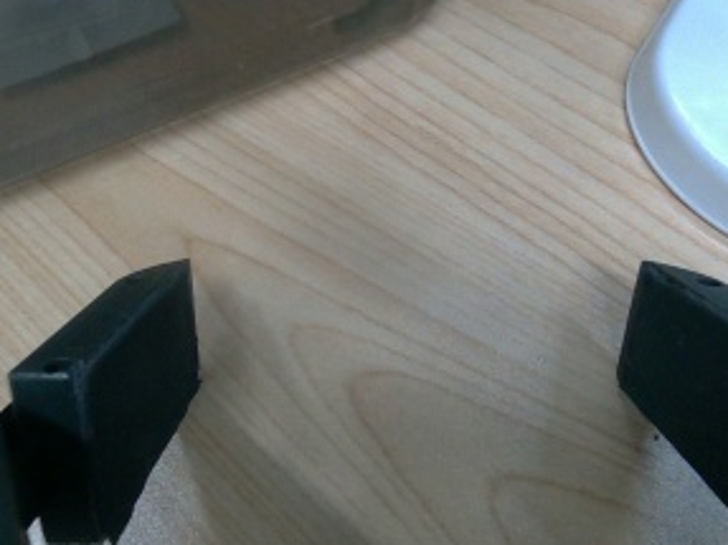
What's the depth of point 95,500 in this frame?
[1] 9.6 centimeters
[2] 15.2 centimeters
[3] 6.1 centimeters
[3] 6.1 centimeters
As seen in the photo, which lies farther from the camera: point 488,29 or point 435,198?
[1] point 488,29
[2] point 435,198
[1] point 488,29
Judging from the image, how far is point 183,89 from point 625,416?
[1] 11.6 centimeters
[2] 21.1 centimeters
[1] 11.6 centimeters
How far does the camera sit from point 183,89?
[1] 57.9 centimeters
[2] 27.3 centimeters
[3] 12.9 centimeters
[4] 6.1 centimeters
[3] 12.9 centimeters
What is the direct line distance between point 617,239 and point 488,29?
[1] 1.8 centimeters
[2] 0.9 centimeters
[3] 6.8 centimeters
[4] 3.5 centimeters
[3] 6.8 centimeters
